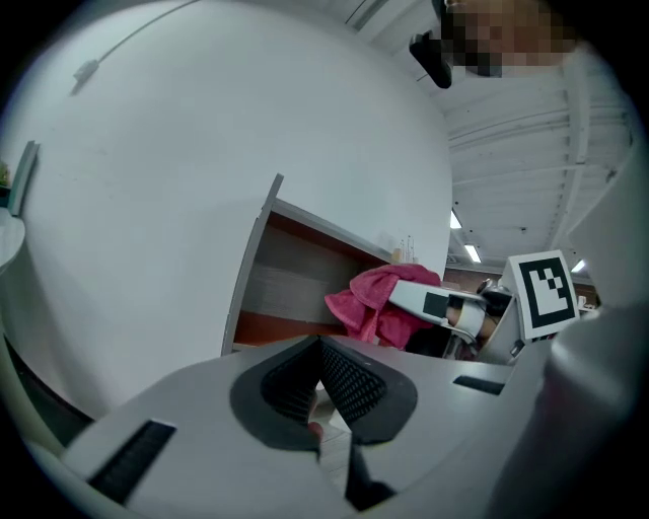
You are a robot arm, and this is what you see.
pink cloth position in the image:
<380, 305>
